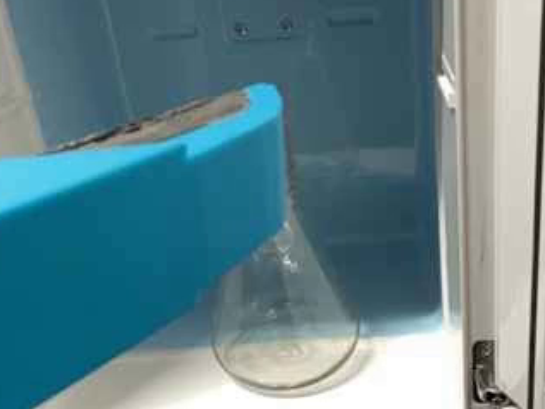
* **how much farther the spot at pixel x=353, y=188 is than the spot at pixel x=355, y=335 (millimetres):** 79
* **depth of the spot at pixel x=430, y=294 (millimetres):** 462
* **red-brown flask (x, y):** not in frame
